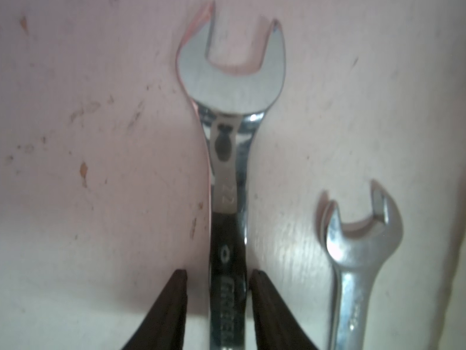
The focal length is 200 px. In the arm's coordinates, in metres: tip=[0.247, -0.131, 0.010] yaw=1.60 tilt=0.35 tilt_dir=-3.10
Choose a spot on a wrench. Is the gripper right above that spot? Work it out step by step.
Wrench: pixel (230, 88)
Going straight down, the gripper lands at: (218, 282)
Error right in the picture ≈ 0.004 m
Error up in the picture ≈ 0.083 m
Picture right, in the arm's axes = (cos(yaw), sin(yaw)) = (cos(1.60), sin(1.60)) = (-0.029, 1.000)
Picture up, in the arm's axes = (-sin(yaw), cos(yaw)) = (-1.000, -0.029)
Move = error right × picture right + error up × picture up = 0.004 × (-0.029, 1.000) + 0.083 × (-1.000, -0.029) = (-0.083, 0.002) m
New position = tip + move = (0.247, -0.131) + (-0.083, 0.002) = (0.164, -0.129) m
Distance to move = √((-0.083)² + 0.002²) = 0.083 m
Lined up (within 0.02 m)? 0.083 ≥ 0.02, so no
